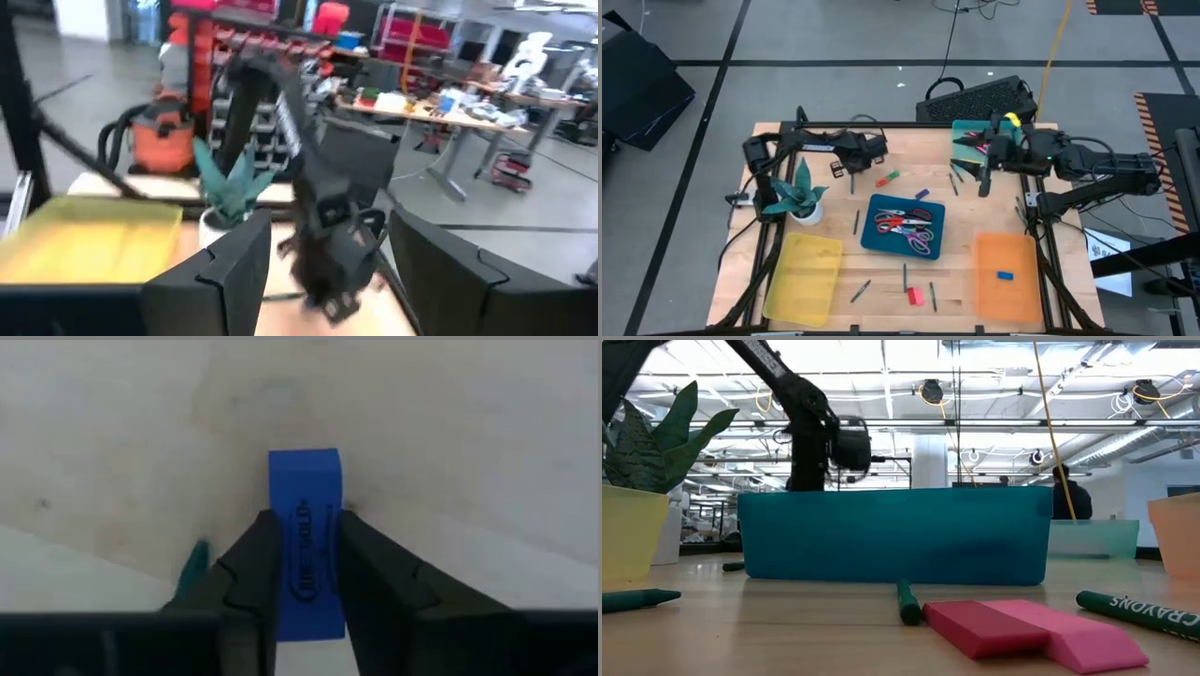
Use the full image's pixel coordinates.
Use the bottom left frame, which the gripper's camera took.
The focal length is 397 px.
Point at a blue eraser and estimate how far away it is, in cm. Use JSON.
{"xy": [304, 485], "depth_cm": 10.1}
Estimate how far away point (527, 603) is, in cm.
12.3
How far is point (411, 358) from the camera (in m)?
0.115
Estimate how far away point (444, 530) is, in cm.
12.0
